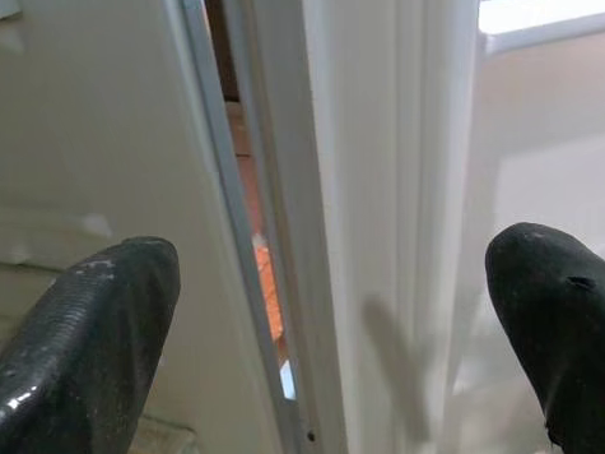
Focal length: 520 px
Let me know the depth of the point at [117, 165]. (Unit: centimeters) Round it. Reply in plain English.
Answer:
From the lens, the point at [117, 165] is about 29 cm away.
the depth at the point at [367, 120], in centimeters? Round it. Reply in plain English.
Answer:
The point at [367, 120] appears at a camera distance of 21 cm.
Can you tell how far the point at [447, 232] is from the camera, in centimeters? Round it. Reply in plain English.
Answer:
Seen from the camera, the point at [447, 232] lies at a depth of 20 cm.
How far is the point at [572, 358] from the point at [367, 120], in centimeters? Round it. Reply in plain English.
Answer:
The distance separating the point at [572, 358] and the point at [367, 120] is roughly 15 cm.
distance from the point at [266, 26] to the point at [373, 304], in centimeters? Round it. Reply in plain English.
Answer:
A string stretched from the point at [266, 26] to the point at [373, 304] would measure 14 cm.
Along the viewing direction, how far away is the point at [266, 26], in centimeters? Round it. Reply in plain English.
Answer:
In this image, the depth of the point at [266, 26] is roughly 22 cm.
